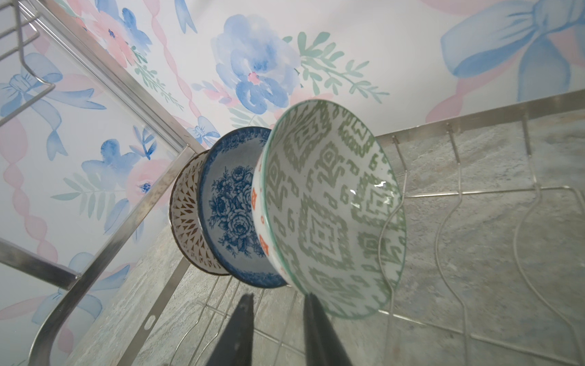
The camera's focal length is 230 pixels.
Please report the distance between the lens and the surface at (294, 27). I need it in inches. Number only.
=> 10.5
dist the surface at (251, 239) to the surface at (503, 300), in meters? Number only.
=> 0.176
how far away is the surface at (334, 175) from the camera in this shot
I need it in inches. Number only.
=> 7.1
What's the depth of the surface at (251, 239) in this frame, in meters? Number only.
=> 0.198
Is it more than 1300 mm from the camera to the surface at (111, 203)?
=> no
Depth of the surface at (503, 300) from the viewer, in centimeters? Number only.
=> 15.4
